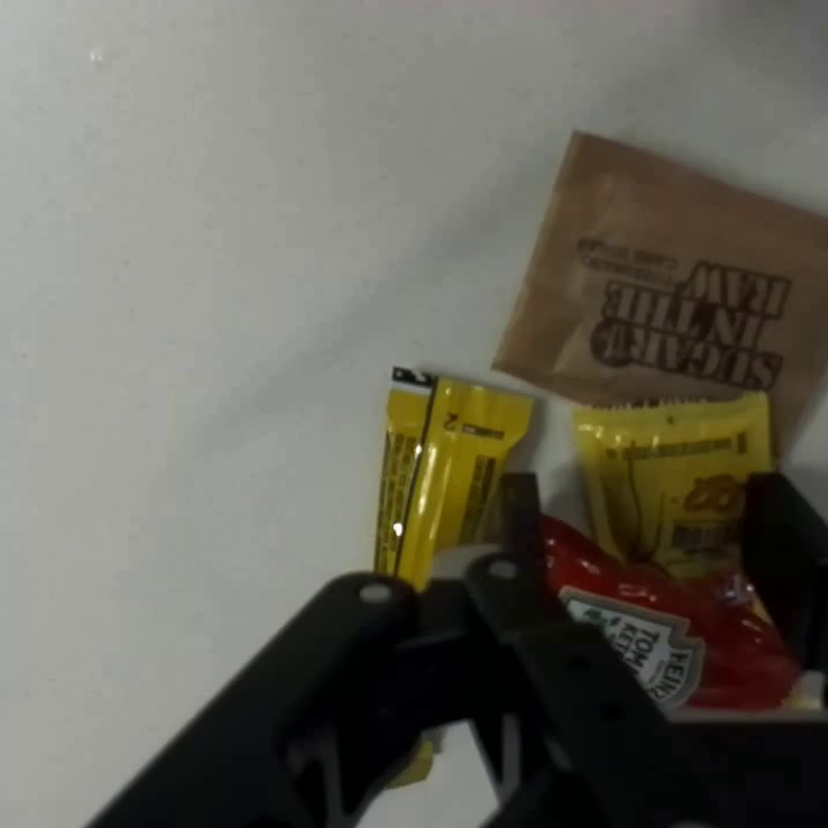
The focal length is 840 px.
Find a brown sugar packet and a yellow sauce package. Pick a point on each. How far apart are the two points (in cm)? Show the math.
Brown sugar packet: pixel (695, 277), depth ≈ 16.2 cm
Yellow sauce package: pixel (674, 461), depth ≈ 17.2 cm
Offset across the image ≈ 3.6 cm
Depth offset = 17.2 - 16.2 = 1.0 cm
Distance = √(offset across the image² + depth offset²) = √(3.6² + 1.0²) = 3.7 cm
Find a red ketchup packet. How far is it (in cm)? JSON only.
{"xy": [730, 662], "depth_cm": 18.0}
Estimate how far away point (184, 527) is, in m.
0.197
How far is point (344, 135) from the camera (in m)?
0.162
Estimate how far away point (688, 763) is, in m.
0.078
